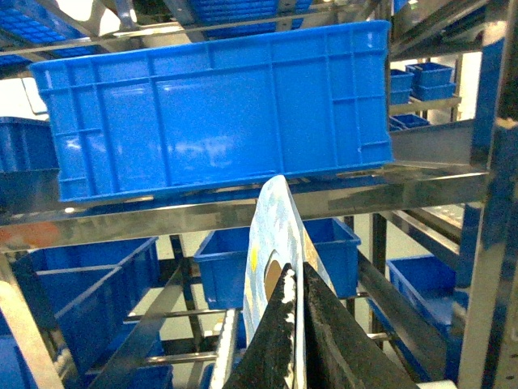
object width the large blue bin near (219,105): 6.4 inches
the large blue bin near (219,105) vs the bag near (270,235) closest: the bag
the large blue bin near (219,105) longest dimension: 15.3 inches
